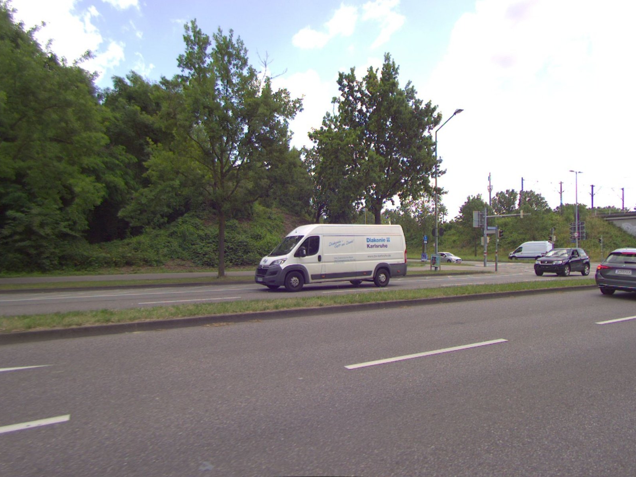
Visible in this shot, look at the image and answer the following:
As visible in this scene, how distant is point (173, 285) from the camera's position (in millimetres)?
15020

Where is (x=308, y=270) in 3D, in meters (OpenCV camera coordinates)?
(-0.35, 1.14, 14.39)

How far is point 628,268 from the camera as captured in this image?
36.2 feet

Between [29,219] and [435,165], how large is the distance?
76.9 ft

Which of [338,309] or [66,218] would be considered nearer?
[338,309]

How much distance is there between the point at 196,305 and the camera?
7.39m

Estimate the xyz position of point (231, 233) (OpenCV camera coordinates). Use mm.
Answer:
(-6280, -311, 28607)

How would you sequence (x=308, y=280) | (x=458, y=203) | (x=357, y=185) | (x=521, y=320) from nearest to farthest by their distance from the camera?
1. (x=521, y=320)
2. (x=308, y=280)
3. (x=357, y=185)
4. (x=458, y=203)

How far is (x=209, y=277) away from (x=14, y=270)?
997 cm

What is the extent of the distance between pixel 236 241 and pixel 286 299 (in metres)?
20.3

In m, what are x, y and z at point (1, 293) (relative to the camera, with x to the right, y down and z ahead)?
(-9.92, 1.66, 12.37)

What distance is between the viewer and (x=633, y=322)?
7.51 meters

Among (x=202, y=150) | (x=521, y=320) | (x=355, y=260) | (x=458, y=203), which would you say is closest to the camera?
(x=521, y=320)

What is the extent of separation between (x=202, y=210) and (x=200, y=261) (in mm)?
6087

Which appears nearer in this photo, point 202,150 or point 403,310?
point 403,310

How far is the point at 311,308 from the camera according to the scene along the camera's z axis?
26.3ft

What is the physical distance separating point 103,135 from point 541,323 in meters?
16.0

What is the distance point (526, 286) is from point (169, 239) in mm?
21498

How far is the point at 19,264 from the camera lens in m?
20.1

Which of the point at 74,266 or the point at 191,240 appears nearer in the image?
the point at 74,266

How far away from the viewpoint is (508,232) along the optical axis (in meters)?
74.1

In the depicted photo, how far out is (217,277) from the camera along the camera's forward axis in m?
18.2

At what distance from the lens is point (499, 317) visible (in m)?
7.62
